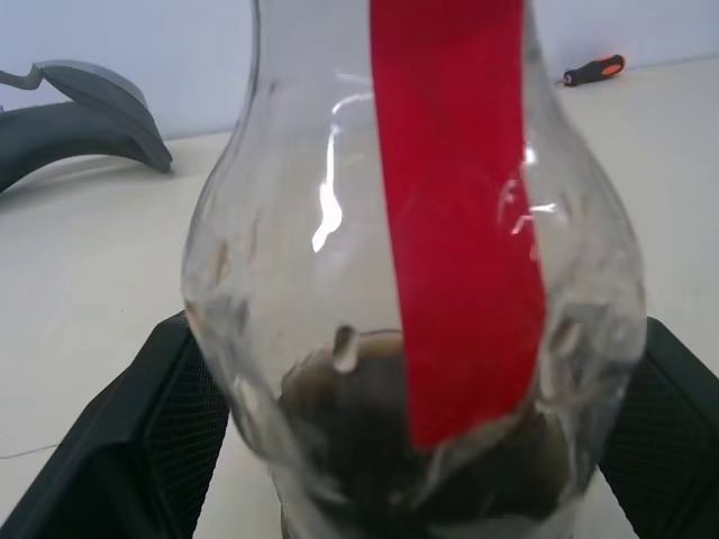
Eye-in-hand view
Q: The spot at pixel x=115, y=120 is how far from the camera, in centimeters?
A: 34.1 cm
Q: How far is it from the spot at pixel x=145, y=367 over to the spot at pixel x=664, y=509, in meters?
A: 0.081 m
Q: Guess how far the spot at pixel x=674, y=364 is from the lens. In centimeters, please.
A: 6.9 cm
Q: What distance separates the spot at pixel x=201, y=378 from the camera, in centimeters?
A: 7.5 cm
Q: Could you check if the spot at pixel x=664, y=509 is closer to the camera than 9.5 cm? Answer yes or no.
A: Yes
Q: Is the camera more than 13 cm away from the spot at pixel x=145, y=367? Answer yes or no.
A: No
